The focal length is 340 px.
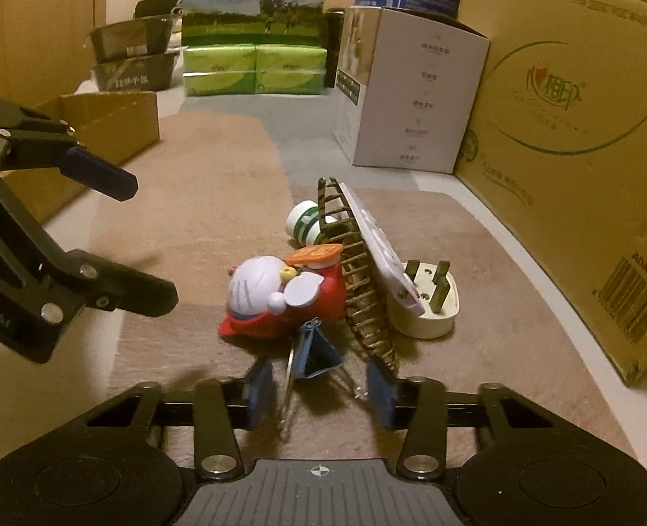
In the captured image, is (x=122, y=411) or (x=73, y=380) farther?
(x=73, y=380)

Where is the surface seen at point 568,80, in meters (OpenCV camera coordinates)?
(0.209, -0.160, 0.209)

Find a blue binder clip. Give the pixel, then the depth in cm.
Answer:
(315, 350), 13.2 cm

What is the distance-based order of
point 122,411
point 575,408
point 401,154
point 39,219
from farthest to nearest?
point 401,154 > point 39,219 > point 575,408 > point 122,411

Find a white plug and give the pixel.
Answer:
[428, 314]

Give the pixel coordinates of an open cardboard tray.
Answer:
(108,115)

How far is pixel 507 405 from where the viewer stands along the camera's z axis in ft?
0.252

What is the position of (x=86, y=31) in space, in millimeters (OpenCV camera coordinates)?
(-1224, -1242, 1175)

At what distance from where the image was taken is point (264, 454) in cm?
13.9

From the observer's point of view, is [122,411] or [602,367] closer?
[122,411]

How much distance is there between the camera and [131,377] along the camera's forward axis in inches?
6.15

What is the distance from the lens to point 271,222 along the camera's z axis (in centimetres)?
27.4

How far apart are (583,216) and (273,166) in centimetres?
30.2

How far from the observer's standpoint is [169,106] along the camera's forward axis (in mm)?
510

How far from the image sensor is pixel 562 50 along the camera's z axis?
20.4 cm

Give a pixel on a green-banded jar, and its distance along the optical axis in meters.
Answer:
(304, 226), 0.236 meters

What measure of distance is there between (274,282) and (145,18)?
675 mm

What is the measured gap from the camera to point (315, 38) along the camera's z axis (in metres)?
0.582

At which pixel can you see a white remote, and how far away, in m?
(380,249), 0.176 m

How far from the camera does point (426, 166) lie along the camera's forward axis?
1.282 feet

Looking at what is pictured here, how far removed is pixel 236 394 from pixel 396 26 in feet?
1.122

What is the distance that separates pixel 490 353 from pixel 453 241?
0.118 meters
